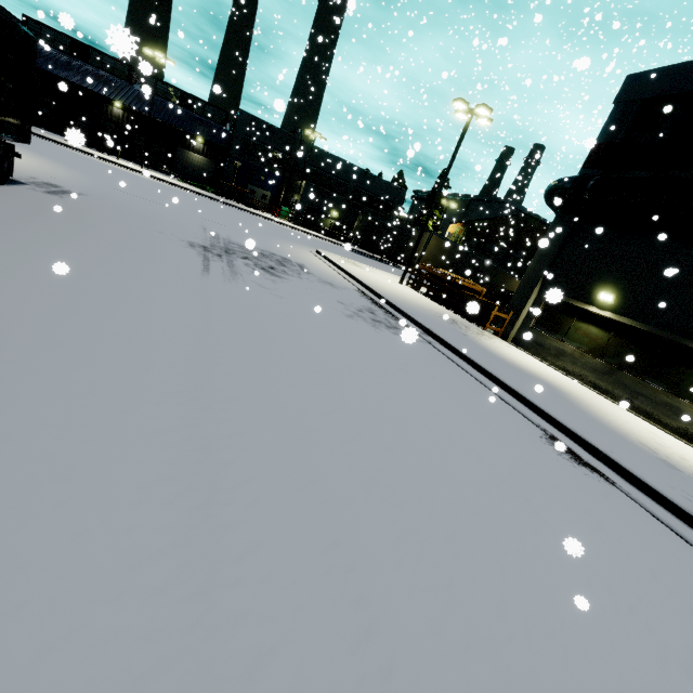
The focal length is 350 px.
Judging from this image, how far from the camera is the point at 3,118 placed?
8938mm

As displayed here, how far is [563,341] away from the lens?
13.9m

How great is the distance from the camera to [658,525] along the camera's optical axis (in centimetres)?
501

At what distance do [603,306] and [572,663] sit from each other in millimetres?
13364

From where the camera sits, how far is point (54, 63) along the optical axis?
3747cm

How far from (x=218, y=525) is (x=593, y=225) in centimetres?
1649

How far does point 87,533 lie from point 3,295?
391 centimetres

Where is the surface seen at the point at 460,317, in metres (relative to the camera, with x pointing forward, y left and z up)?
(16.86, -5.56, 1.40)

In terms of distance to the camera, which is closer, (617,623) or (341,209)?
(617,623)

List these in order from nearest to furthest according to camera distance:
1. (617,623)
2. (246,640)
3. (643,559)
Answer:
1. (246,640)
2. (617,623)
3. (643,559)

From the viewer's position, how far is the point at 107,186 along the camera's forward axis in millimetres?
16453

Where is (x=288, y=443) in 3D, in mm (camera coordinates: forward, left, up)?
(3693, 617, -1033)

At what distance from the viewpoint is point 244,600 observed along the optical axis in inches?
83.5

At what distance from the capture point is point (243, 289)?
8539 millimetres

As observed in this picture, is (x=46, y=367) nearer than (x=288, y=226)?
Yes

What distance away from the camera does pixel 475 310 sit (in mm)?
3648

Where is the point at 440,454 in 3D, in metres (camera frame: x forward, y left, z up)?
(4.63, -1.25, -1.44)

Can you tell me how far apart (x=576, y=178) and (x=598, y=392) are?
810cm

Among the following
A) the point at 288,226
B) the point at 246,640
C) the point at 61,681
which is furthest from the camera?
the point at 288,226

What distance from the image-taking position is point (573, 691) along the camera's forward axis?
92.4 inches

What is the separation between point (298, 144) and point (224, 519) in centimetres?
4968

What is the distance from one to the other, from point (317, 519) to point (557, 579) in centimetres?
236
